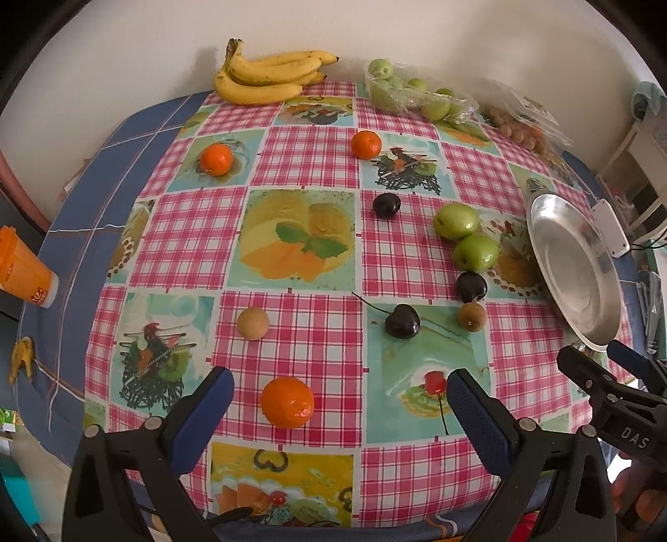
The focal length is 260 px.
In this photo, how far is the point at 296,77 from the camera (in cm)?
30.7

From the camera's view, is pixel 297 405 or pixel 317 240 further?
pixel 317 240

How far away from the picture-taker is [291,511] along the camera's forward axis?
0.144 meters

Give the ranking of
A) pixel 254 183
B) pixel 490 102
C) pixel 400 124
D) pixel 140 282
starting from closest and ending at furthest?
pixel 140 282 < pixel 254 183 < pixel 400 124 < pixel 490 102

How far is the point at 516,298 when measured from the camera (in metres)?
0.226

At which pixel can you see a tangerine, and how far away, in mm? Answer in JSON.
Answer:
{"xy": [287, 402], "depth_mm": 154}

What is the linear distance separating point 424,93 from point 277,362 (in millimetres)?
403

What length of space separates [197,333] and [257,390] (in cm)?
7.3

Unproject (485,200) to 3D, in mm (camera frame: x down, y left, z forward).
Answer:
(-119, -190, 274)

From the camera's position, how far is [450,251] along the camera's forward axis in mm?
242

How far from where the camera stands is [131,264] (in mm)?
216

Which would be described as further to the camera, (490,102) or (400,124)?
(490,102)

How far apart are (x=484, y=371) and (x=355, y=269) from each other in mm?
150

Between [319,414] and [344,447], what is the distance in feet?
0.108

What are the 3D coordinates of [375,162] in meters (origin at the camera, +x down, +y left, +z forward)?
(-0.160, -0.046, 0.283)

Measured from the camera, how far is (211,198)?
0.250 metres

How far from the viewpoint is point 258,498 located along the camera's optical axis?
0.147 metres

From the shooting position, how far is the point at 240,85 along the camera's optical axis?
1.011 ft
